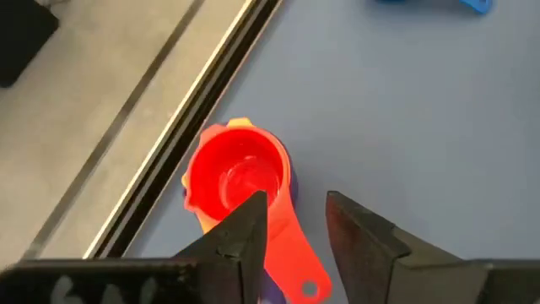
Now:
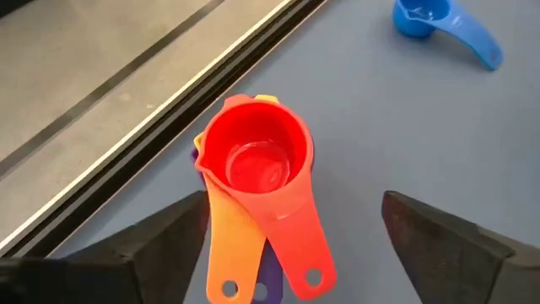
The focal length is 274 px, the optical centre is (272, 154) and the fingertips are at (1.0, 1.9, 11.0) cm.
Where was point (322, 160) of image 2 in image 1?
[316, 161]
